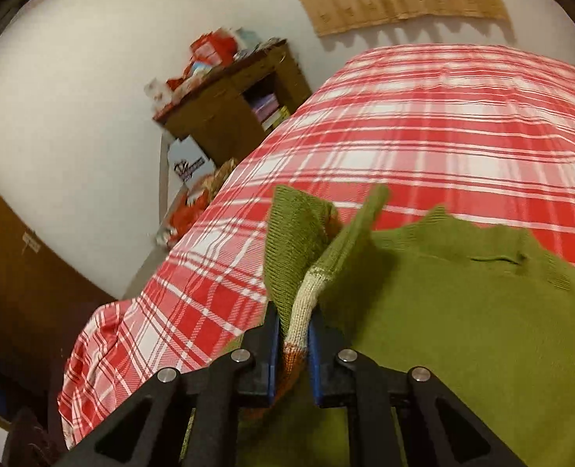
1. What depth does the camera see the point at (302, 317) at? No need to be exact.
Around 9 cm
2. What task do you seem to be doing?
Picking up or folding green cloth
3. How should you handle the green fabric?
Pinch gently and lift slowly
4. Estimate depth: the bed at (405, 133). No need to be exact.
Around 29 cm
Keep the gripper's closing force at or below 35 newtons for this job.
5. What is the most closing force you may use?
35 newtons
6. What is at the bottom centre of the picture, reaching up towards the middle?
It is your two-fingered dark gripper, closing on some fabric.
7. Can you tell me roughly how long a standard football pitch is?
A standard football pitch is roughly 105 metres long.
